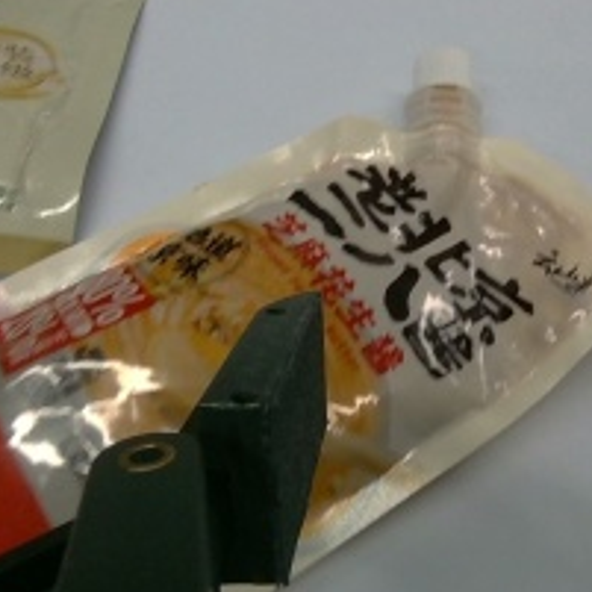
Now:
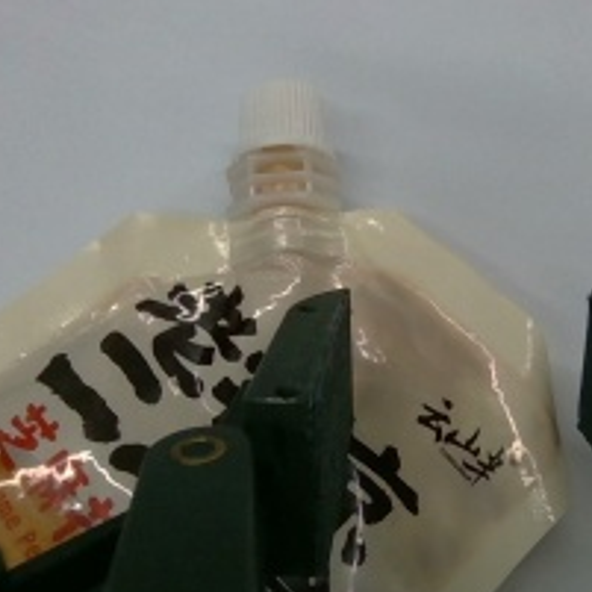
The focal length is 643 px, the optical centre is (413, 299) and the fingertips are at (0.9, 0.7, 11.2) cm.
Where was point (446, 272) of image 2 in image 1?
[550, 182]
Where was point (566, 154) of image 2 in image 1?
out of view
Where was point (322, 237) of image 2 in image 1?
[470, 150]
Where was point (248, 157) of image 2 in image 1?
[426, 90]
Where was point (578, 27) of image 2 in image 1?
out of view
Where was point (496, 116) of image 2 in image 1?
[583, 98]
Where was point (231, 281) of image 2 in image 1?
[406, 168]
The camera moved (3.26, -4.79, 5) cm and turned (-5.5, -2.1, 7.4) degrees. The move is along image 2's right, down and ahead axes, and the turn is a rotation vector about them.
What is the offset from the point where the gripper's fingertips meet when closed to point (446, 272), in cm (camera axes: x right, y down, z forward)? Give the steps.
Match in image 1: (550, 182)
Lens distortion: small
Without the rotation = (550, 182) rotated by (5.5, 2.1, -7.4) degrees = (558, 97)
Shift in y = 97 - 272 = -175 px
Pixels from centre = 97 - 299 = -202 px
Depth = (focal length * move down - pixels from centre * move ahead) / shift = (643 * (-4.79) - (-202) * 5) / (-175) = (-3079.97 - (-1010)) / (-175) = -2069.97 / (-175) = 11.8 cm
Right of the camera = (x - centre x) * depth / focal length = (446 - 413) * 11.8 / 643 = 0.6 cm
Down from the camera = (y - centre y) * depth / focal length = (272 - 299) * 11.8 / 643 = -0.5 cm
From the fingertips = (right, down, depth) - fingertips = (0.6, -0.5, 11.8) - (0.9, 0.7, 11.2) = (-0.3, -1.2, 0.6) cm
Between the fingers? maybe
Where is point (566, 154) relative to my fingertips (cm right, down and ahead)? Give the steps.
Match in image 1: out of view, so can't triangulate
Depth by eye ≈ 14.1 cm
Right of the camera = (x - centre x) * depth / focal length = (566 - 413) * 14.1 / 643 = 3.4 cm
Down from the camera = (y - centre y) * depth / focal length = (154 - 299) * 14.1 / 643 = -3.2 cm
From the fingertips = (right, down, depth) - fingertips = (3.4, -3.2, 14.1) - (0.9, 0.7, 11.2) = (2.5, -3.9, 2.9) cm
Between the fingers? no
